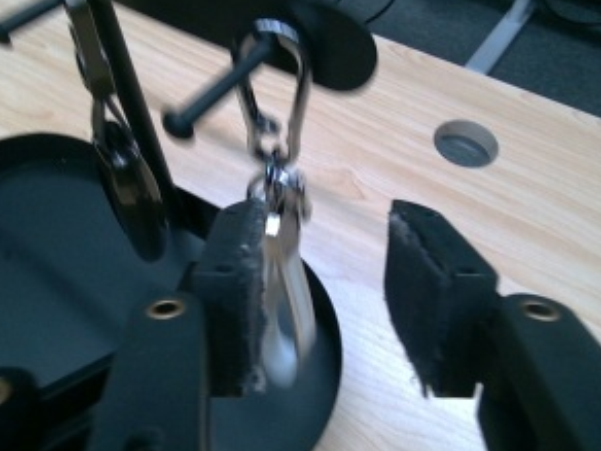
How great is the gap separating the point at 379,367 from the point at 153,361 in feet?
0.72

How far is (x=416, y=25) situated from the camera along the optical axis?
1.50 metres

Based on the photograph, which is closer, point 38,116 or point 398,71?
point 38,116

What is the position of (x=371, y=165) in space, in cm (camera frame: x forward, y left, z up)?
(33.7, -5.3, 4.5)

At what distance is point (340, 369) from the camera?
228mm

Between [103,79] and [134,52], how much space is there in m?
0.30

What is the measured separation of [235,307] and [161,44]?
396 mm

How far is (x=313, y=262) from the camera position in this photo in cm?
29.4

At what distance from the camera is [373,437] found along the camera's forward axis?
239 millimetres

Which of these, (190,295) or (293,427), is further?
(293,427)

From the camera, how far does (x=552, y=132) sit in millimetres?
360

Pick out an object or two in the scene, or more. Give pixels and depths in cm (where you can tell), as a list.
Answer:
- round black fob (128, 182): 15.3 cm
- carabiner clip (274, 120)

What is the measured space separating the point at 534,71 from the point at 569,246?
131.6 centimetres

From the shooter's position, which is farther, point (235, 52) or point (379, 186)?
point (379, 186)

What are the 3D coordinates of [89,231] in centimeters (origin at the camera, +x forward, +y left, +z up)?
(29.8, 14.2, -0.4)

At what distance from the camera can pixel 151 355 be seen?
60mm

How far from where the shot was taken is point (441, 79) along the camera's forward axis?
0.39m

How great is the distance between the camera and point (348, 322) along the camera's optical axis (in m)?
0.27
